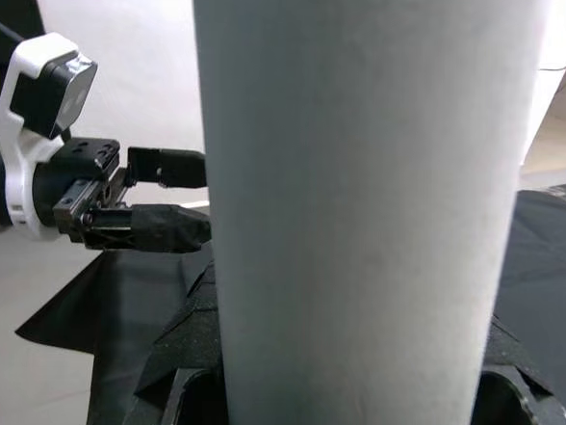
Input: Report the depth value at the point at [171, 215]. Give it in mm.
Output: 224 millimeters
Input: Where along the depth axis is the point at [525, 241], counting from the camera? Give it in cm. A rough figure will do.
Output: 43 centimeters
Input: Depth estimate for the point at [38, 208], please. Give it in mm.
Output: 233 millimeters
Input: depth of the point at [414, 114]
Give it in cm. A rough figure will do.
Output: 4 centimeters
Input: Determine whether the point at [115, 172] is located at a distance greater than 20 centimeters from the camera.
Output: yes
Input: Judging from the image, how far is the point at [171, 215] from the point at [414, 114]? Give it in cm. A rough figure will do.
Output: 20 centimeters
